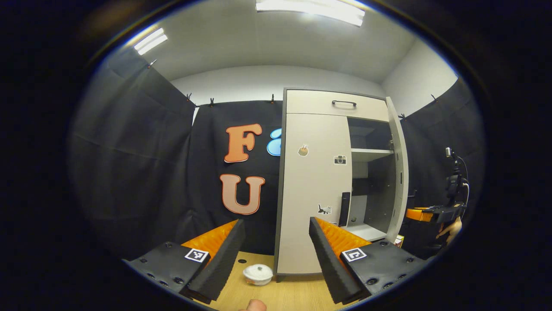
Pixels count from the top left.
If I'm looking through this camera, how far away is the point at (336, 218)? 42.7 centimeters.
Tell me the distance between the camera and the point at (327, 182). 46.6 centimeters.
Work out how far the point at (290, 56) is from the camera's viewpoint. 162.3 centimeters.
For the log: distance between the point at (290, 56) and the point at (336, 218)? 238.0 centimeters.
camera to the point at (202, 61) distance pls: 162.5 centimeters.
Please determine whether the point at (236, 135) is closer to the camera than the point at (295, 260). Nope.
